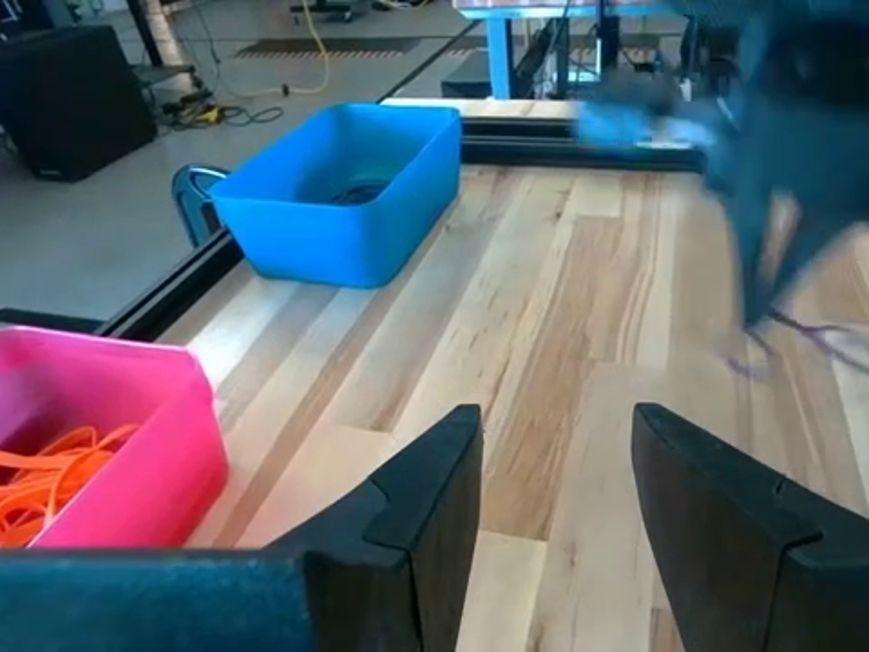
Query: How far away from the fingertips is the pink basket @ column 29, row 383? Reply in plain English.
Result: Close to 308 millimeters.
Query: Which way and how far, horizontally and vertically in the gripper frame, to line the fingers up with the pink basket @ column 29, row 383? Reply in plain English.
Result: It's 250 millimeters left and 68 millimeters down.
